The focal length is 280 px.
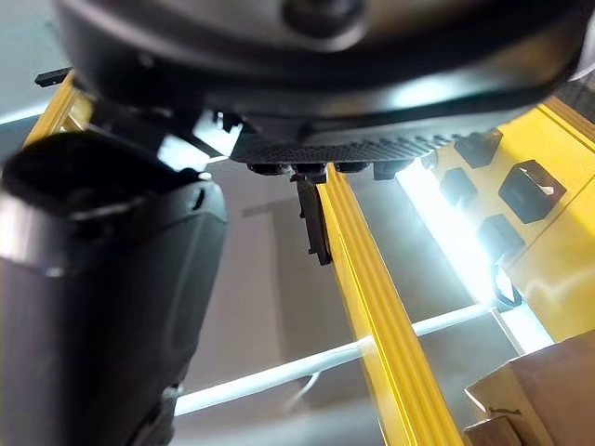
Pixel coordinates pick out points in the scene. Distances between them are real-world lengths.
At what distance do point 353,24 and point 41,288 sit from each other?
6.2 centimetres

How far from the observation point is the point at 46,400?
4.7 cm

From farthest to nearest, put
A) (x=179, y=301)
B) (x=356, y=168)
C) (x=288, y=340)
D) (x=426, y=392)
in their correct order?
(x=288, y=340) > (x=426, y=392) > (x=356, y=168) > (x=179, y=301)

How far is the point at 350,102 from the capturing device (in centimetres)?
5.2

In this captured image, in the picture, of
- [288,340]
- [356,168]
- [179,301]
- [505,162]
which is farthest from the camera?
[288,340]

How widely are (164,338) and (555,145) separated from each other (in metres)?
0.79

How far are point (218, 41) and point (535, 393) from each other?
51.4 cm

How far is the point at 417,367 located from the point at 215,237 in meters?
0.38

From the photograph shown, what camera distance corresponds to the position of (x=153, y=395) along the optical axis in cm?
6.6

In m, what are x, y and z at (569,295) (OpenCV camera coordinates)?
(0.611, 0.157, 0.643)

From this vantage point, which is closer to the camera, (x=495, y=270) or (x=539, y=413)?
(x=539, y=413)

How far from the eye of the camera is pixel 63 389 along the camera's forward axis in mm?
48

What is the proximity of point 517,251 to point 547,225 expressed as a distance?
0.363ft

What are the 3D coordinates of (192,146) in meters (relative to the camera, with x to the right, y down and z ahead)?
(-0.025, -0.018, 0.061)

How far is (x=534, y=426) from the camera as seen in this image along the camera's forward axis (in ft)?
1.16

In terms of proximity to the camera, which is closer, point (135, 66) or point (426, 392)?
point (135, 66)

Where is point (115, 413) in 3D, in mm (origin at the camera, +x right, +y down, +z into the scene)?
(-39, 38, 57)

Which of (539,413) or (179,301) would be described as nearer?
(179,301)

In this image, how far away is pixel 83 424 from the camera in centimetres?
5.1

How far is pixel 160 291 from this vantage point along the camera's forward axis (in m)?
0.06

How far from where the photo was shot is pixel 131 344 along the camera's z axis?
0.181ft

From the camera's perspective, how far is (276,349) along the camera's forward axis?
104.5 cm

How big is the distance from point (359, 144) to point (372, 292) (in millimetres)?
362
